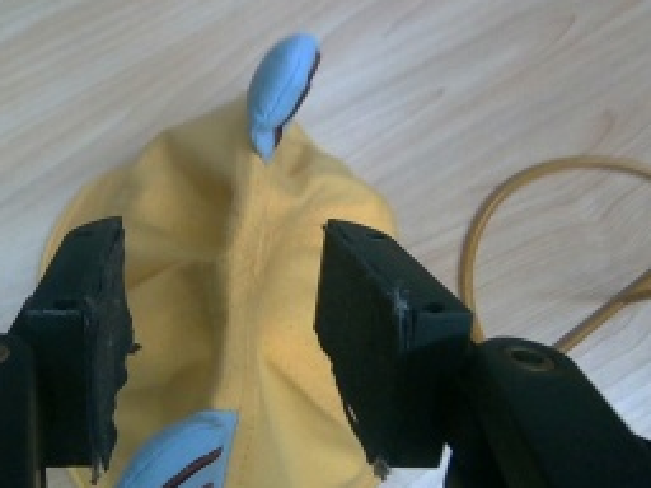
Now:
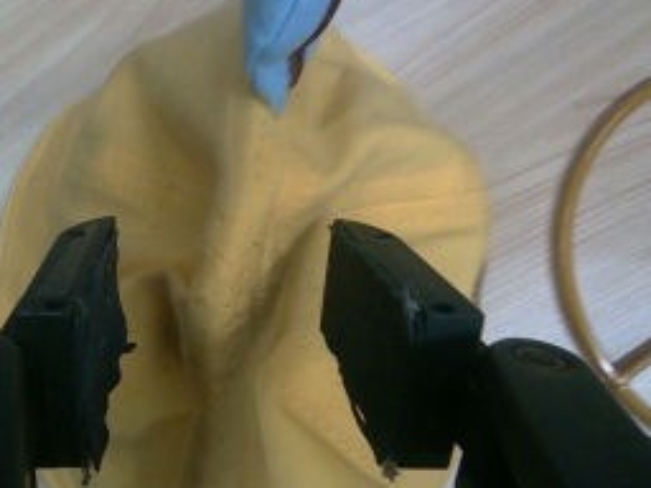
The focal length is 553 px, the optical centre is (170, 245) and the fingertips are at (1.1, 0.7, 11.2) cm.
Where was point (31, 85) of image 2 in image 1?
[69, 158]
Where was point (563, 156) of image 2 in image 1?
[463, 224]
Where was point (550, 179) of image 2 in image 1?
[455, 241]
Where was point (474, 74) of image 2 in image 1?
[398, 165]
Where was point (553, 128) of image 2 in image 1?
[455, 204]
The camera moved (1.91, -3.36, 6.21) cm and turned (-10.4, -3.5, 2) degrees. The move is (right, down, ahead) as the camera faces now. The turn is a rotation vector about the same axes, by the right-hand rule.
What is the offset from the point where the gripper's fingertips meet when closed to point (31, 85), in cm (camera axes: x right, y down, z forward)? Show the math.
Same point in image 1: (69, 158)
Lens distortion: small
With the camera's turn undone = (69, 158) rotated by (10.4, 3.5, -2) degrees = (95, 55)
Shift in x = 95 - 31 = 64 px
Pixels from centre = 95 - 170 = -75 px
Depth = (focal length × move right - pixels from centre × move ahead) / shift = (553 × 1.91 - (-75) × 6.21) / 64 = (1056.23 - (-465.75)) / 64 = 1521.98 / 64 = 23.8 cm
Right of the camera = (x - centre x) × depth / focal length = (31 - 170) × 23.8 / 553 = -6.0 cm
Down from the camera = (y - centre y) × depth / focal length = (85 - 245) × 23.8 / 553 = -6.9 cm
From the fingertips = (right, down, depth) - fingertips = (-6.0, -6.9, 23.8) - (1.1, 0.7, 11.2) = (-7.1, -7.6, 12.6) cm
Between the fingers? no
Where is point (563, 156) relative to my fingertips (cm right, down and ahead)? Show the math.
Same point in image 1: (463, 224)
Lens distortion: small
With the camera's turn undone = (463, 224) rotated by (10.4, 3.5, -2) degrees = (513, 107)
Shift in x = 513 - 563 = -50 px
Pixels from centre = 513 - 170 = 343 px
Depth = (focal length × move right - pixels from centre × move ahead) / shift = (553 × 1.91 - 343 × 6.21) / (-50) = (1056.23 - 2130.03) / (-50) = -1073.8 / (-50) = 21.5 cm
Right of the camera ≈ 15.5 cm
Down from the camera ≈ -3.5 cm
From the fingertips = (right, down, depth) - fingertips = (15.5, -3.5, 21.5) - (1.1, 0.7, 11.2) = (14.4, -4.2, 10.3) cm
Between the fingers? no
